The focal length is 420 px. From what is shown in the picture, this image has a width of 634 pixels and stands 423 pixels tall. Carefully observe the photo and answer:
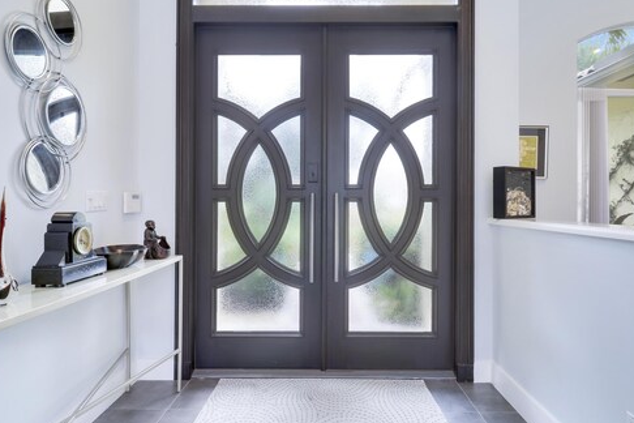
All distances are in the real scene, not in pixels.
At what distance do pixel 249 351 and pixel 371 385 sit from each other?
81cm

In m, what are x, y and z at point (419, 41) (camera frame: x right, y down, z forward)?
(0.66, -1.10, 2.77)

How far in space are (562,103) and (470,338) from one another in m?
2.16

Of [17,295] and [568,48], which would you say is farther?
[568,48]

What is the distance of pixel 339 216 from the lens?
2734 millimetres

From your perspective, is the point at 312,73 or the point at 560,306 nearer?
the point at 560,306

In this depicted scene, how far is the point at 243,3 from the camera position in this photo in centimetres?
275

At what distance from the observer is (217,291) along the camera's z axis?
2.76 metres

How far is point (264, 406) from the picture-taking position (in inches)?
88.6

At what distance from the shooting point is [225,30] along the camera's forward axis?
9.07ft

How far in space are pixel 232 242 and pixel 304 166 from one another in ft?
2.24

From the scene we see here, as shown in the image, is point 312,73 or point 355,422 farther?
point 312,73

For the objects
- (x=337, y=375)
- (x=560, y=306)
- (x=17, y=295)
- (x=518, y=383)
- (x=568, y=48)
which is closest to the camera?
(x=17, y=295)

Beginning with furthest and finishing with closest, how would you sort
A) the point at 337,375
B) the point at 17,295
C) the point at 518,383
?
the point at 337,375
the point at 518,383
the point at 17,295

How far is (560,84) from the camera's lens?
11.4 ft

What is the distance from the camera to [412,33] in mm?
2766

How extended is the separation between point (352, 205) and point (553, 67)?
2.18 meters

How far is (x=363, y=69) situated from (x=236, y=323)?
6.08 feet

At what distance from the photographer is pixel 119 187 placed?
2.44 meters

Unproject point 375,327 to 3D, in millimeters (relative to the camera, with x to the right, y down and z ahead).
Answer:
(382, 763, 2745)

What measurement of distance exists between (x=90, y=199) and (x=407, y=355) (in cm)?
209

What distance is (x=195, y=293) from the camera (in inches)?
107

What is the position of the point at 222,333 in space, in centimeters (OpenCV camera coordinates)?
(-62, 80, 274)
